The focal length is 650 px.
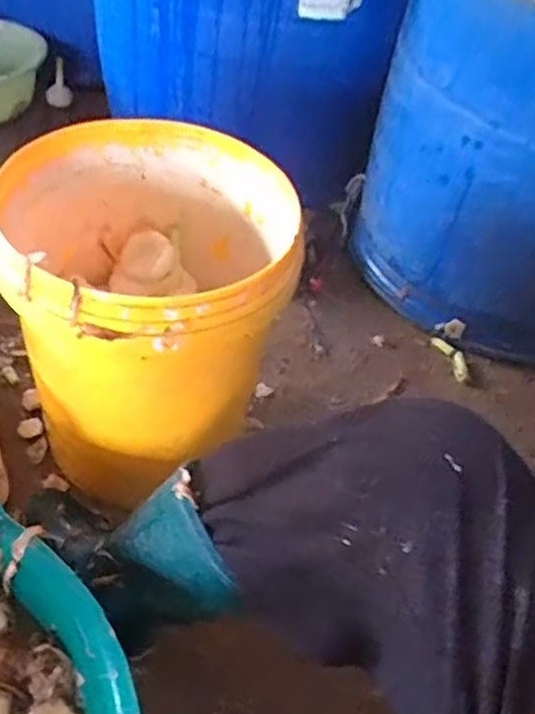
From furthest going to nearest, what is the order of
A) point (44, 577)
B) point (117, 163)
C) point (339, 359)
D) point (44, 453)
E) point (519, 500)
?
1. point (339, 359)
2. point (44, 453)
3. point (117, 163)
4. point (44, 577)
5. point (519, 500)

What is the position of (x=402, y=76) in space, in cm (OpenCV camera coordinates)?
(16.9, -35.2, 90.6)

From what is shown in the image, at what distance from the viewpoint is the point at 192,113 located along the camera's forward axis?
1129mm

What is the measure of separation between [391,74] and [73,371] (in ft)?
1.961

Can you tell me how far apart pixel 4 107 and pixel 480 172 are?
0.899 m

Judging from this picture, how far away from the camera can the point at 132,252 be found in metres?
0.762

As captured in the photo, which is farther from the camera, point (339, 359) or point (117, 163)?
point (339, 359)

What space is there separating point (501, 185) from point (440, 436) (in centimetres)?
57.3

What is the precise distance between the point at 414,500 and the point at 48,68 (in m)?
1.288

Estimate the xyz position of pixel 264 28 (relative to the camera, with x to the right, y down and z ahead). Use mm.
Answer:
(-8, -467, 1009)

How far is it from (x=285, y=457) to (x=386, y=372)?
21.16 inches

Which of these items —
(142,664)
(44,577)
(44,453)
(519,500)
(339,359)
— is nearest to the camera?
(519,500)

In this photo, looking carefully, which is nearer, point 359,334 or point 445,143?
point 445,143

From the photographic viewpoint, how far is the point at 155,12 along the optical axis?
0.995m

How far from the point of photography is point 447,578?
41.3cm

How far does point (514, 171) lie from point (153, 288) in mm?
471

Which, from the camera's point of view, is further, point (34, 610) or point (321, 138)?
point (321, 138)

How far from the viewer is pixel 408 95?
0.913 meters

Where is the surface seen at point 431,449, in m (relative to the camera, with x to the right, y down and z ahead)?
(0.109, 0.063, 0.444)

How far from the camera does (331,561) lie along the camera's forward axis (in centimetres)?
46.9

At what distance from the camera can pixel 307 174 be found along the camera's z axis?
1207 mm

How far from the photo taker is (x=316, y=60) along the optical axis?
40.33 inches

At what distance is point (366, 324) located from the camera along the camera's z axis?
42.58 inches
